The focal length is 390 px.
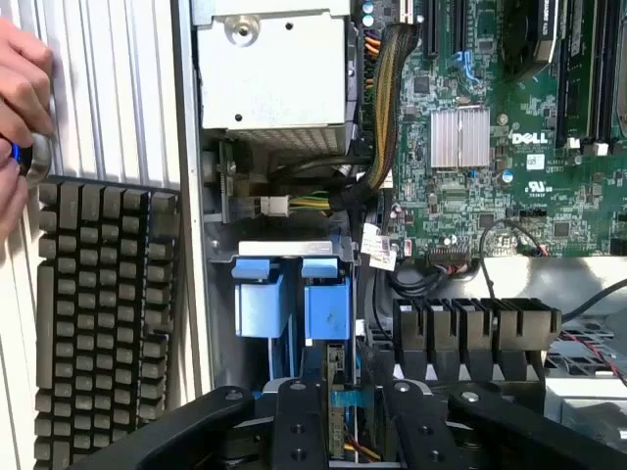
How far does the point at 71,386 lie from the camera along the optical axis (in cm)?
34.5

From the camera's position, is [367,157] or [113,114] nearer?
[367,157]

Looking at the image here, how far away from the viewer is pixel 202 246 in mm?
175

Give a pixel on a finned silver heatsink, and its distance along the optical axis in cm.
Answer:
(460, 137), 29.4 cm

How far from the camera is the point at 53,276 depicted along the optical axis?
332mm

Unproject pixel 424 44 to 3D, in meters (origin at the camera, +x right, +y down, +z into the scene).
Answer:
(0.085, -0.149, 0.292)

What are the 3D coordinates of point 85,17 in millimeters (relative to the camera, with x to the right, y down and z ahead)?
(-201, -196, 336)

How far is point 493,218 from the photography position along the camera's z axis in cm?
30.7

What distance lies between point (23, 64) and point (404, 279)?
0.362 meters

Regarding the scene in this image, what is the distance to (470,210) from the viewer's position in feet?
1.007

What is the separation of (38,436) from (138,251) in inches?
8.33

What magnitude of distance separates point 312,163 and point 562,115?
203 millimetres

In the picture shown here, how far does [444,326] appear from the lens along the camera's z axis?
0.246 m

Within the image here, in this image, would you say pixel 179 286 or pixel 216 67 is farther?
pixel 179 286

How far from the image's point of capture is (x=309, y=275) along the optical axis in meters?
0.179

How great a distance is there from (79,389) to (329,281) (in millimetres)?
292

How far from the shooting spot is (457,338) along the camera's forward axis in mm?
246

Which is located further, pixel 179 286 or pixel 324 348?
pixel 179 286
